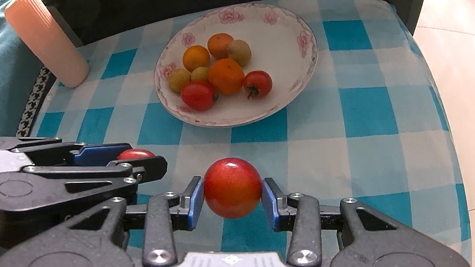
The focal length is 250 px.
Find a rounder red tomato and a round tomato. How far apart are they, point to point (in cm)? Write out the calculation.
Rounder red tomato: at (232, 183), depth ≈ 13.6 cm
Round tomato: at (199, 95), depth ≈ 24.3 cm
Difference in the image plane ≈ 7.1 cm
Depth difference = 24.3 - 13.6 = 10.7 cm
Distance = √(difference in the image plane² + depth difference²) = √(7.1² + 10.7²) = 12.8 cm
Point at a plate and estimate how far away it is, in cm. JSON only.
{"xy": [282, 42], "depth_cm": 27.6}
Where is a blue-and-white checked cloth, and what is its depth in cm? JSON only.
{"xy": [365, 132], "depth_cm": 21.1}
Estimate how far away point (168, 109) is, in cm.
24.0
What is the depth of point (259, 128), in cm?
24.4
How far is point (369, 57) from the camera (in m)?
0.249
